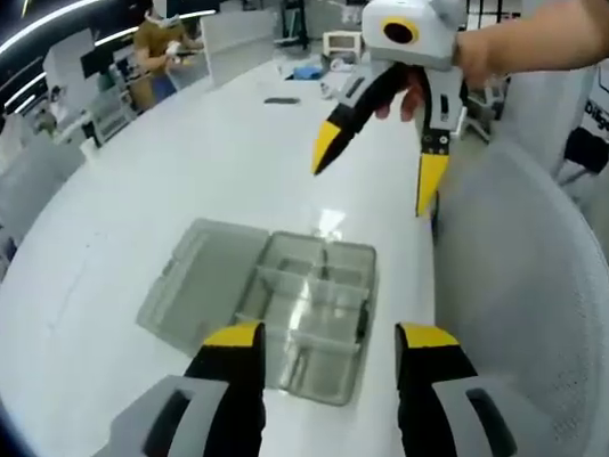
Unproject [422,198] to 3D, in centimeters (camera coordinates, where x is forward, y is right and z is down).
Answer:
(16.3, 8.7, -2.2)

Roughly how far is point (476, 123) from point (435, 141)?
3.132m

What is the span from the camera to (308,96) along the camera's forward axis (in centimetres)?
71.4

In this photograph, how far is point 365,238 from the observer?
1.038ft

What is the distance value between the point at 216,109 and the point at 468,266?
83.0cm

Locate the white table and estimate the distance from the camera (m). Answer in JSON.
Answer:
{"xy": [178, 173], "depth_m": 0.469}

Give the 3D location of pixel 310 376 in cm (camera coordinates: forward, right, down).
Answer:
(20.8, 0.3, 14.7)

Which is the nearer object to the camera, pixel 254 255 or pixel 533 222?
pixel 533 222

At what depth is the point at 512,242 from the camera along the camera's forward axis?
0.615 feet

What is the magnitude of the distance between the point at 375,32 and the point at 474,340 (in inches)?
12.25

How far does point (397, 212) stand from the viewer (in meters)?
0.343

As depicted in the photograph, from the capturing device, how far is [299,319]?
0.825ft

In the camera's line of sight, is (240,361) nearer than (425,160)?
Yes

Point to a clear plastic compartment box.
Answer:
(313, 320)

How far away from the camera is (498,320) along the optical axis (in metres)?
0.177

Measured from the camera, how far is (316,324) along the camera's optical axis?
246 mm

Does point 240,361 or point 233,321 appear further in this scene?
point 233,321

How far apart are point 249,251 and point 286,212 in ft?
0.307

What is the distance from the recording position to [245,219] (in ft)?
1.175
